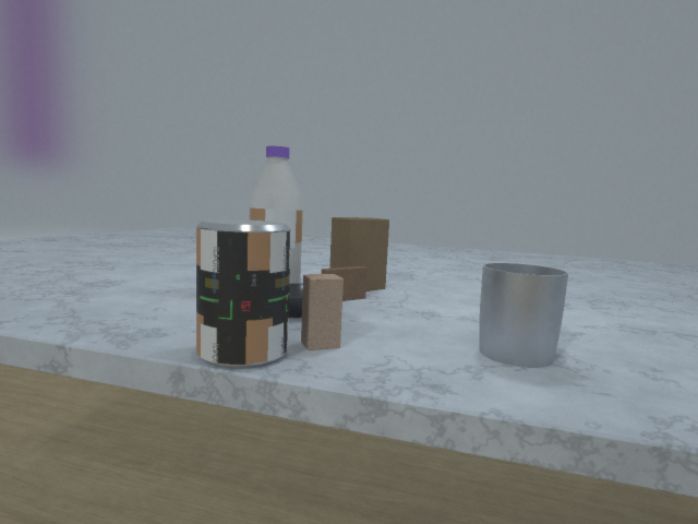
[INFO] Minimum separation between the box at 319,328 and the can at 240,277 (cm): 1.8
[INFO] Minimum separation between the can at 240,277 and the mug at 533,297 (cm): 17.0
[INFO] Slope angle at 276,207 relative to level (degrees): 90
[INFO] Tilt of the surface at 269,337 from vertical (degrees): 0
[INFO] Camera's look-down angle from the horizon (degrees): 8
